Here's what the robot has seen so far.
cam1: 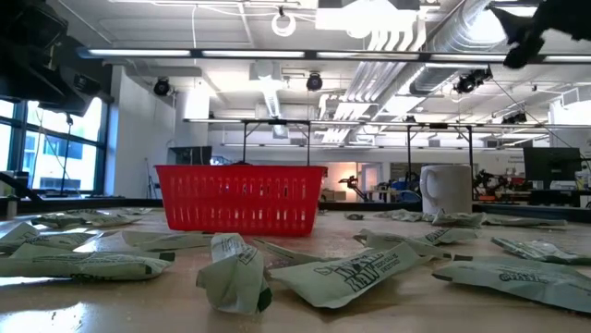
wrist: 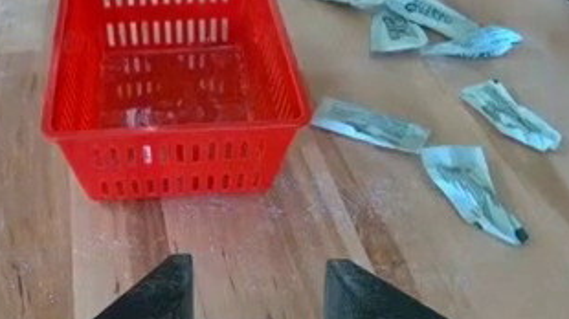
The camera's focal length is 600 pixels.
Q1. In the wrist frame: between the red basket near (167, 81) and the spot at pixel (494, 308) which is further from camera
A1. red basket near (167, 81)

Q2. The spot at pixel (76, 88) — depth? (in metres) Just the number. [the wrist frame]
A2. 0.292

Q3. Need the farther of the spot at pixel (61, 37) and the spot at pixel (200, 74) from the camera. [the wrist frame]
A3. spot at pixel (200, 74)

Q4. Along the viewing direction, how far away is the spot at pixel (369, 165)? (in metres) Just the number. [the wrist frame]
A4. 0.319

